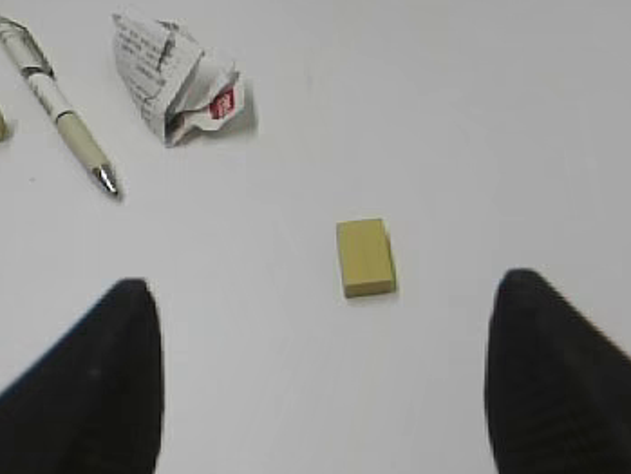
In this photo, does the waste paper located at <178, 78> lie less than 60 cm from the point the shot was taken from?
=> yes
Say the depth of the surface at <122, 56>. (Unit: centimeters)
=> 43.6 cm
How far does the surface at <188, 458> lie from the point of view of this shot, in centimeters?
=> 34.6 cm
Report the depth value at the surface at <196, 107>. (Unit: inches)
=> 16.8 in
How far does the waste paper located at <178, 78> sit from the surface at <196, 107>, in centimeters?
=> 1.7 cm
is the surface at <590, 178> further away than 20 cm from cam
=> yes
